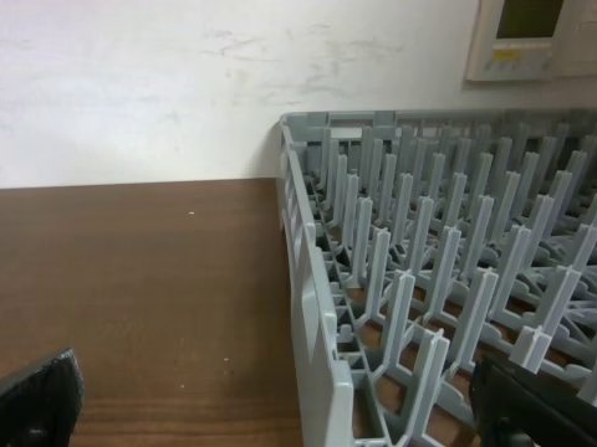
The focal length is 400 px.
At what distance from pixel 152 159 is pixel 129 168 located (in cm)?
3.7

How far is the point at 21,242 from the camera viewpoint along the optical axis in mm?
449

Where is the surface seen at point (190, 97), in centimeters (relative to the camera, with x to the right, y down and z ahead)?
(-15.0, -17.5, 54.9)

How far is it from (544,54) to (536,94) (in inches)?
2.40

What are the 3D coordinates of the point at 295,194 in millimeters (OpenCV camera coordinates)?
(-3, -24, 338)

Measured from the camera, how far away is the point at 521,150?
0.575 metres

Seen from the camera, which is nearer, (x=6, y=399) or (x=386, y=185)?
(x=6, y=399)

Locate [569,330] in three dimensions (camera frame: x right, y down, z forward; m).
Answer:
(0.218, 0.087, 0.340)

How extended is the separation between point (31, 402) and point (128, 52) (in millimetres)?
537

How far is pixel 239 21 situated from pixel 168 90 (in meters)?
0.131

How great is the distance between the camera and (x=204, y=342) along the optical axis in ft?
1.078

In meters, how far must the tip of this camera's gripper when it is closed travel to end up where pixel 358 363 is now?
0.187

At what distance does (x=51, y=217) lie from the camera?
0.500 meters

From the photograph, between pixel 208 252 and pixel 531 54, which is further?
pixel 531 54

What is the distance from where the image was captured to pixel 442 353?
225mm

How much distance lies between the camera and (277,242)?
46.4 cm

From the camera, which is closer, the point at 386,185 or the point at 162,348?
the point at 162,348

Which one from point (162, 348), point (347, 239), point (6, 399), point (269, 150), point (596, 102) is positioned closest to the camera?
point (6, 399)

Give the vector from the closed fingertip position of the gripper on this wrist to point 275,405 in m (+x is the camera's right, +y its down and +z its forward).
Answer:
(-0.009, 0.093, 0.186)

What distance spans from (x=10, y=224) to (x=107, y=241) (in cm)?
14.7

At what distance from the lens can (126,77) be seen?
0.525m

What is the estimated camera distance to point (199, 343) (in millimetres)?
327

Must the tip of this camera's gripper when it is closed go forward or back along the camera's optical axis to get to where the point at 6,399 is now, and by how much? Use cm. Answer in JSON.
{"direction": "back", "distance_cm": 2.8}

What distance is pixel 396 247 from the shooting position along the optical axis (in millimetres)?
435

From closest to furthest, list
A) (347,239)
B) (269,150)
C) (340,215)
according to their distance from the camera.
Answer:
1. (347,239)
2. (340,215)
3. (269,150)

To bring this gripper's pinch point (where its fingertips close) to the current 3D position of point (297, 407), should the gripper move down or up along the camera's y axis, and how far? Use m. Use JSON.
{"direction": "down", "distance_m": 0.093}

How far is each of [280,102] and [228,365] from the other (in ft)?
1.264
